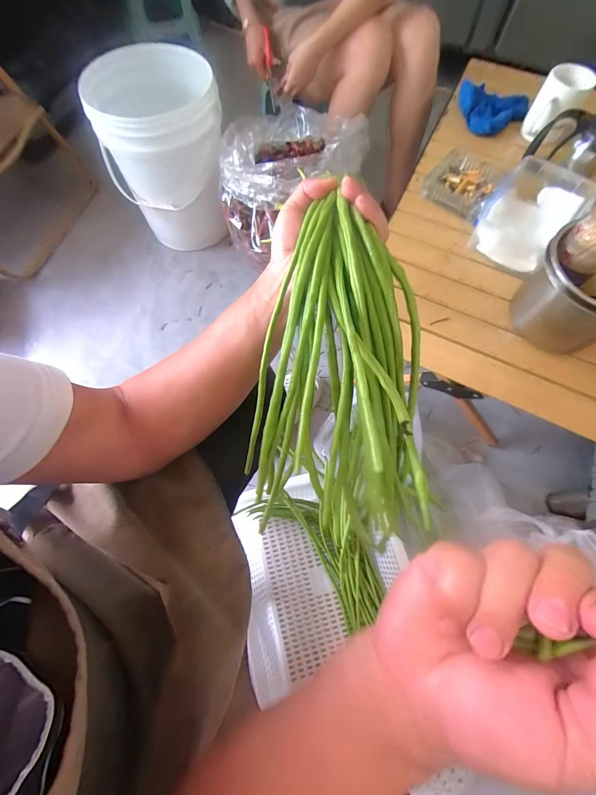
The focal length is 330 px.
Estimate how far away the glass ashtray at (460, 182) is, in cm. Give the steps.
Endpoints: (430, 170), (485, 201)
Actual span: about 12.1 cm
Span in the image = sqrt((485 - 430)^2 + (201 - 170)^2) = 63 px
Distance from the camera = focal length * actual span / span in the image = 330 * 12.1 / 63 = 63.4 cm
